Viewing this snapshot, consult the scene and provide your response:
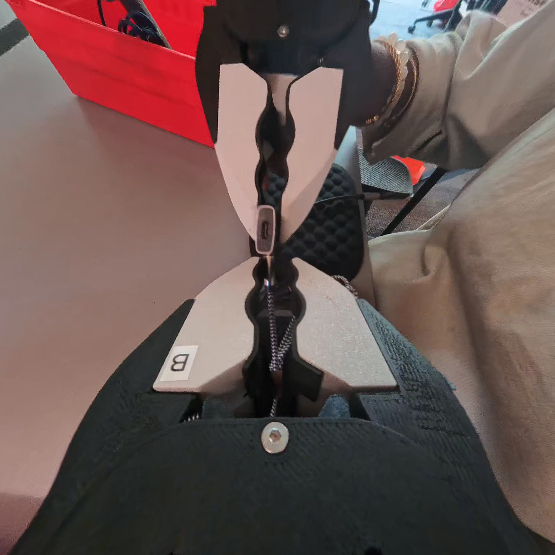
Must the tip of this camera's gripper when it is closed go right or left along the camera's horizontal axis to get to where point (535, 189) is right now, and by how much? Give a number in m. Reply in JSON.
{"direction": "right", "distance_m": 0.182}

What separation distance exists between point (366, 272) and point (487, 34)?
272mm

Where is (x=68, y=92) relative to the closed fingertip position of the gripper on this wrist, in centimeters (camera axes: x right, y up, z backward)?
(-30.6, 26.2, -19.7)

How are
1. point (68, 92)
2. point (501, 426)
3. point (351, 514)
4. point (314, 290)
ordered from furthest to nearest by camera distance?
point (68, 92), point (501, 426), point (314, 290), point (351, 514)

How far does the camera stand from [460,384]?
0.622 feet

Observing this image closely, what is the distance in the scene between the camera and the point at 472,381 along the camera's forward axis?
184 millimetres

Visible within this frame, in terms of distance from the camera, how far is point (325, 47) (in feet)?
0.40

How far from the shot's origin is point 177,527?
3.8cm

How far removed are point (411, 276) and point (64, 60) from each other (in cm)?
48.6

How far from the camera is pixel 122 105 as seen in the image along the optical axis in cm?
31.7

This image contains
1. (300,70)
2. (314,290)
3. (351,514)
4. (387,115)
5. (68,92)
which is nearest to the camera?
(351,514)

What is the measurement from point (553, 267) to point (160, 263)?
303 millimetres

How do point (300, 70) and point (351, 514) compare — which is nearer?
point (351, 514)

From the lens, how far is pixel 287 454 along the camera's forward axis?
47 millimetres

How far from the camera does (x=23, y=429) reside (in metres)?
0.17

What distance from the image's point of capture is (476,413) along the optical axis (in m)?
0.18

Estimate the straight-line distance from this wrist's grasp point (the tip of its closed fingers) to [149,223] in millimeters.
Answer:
186

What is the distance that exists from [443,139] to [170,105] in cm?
34.0

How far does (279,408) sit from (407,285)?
0.17m

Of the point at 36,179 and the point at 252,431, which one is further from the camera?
the point at 36,179

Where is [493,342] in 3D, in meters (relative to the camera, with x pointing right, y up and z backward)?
(0.157, -0.047, -0.169)

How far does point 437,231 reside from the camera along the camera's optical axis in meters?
0.23

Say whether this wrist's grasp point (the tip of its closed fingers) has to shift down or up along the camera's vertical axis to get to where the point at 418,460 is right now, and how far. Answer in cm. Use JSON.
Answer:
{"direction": "down", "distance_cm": 4.6}

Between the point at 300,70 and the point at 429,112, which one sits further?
the point at 429,112

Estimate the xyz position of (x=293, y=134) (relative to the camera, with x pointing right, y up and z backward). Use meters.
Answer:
(0.009, 0.076, -0.123)

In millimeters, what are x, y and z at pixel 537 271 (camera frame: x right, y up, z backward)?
(167, 4, -149)

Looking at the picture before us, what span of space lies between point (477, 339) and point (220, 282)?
0.673 ft
